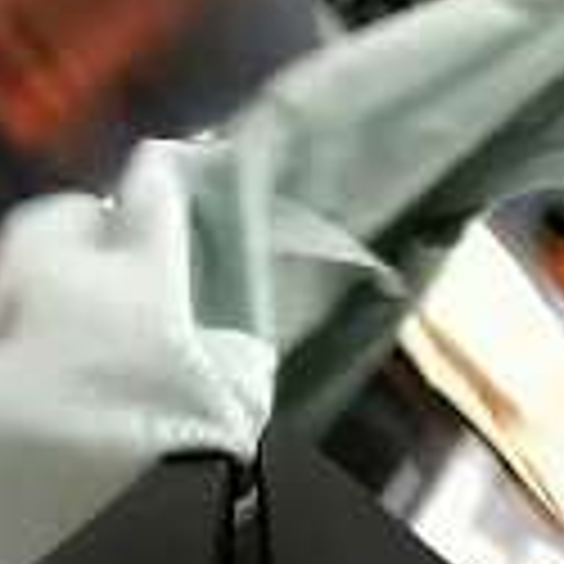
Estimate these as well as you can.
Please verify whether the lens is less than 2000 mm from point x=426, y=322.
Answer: Yes
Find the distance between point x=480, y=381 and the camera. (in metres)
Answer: 0.989 m
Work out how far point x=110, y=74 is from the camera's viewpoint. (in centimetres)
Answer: 87.6 cm
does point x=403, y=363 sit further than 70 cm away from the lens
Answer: Yes
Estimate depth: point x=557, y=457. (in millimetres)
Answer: 1009 mm
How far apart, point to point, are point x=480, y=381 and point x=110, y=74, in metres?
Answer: 0.426 m
